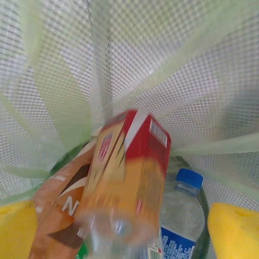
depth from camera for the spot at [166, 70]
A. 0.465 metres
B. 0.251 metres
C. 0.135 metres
C.
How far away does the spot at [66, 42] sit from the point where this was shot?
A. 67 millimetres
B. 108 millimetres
B.
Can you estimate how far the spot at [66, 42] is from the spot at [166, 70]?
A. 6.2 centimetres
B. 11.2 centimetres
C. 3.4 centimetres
A.
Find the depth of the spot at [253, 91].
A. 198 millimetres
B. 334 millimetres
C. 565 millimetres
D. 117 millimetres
D.
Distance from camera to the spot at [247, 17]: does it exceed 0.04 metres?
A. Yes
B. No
A.
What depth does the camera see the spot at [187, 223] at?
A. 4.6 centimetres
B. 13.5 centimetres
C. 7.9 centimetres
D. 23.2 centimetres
D.
